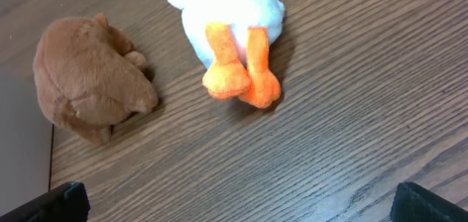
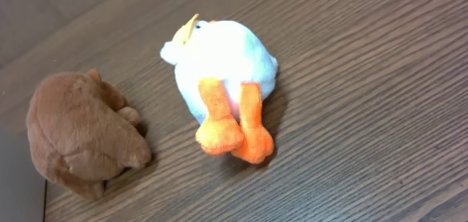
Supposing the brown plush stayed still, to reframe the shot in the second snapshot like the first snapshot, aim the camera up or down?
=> down
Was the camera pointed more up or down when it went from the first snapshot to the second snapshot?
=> up
